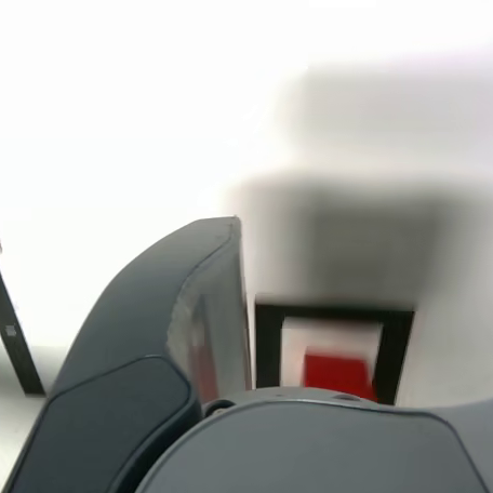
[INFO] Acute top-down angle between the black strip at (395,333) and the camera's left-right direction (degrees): 89
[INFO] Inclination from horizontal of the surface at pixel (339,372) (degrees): 76
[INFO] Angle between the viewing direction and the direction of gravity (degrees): 29
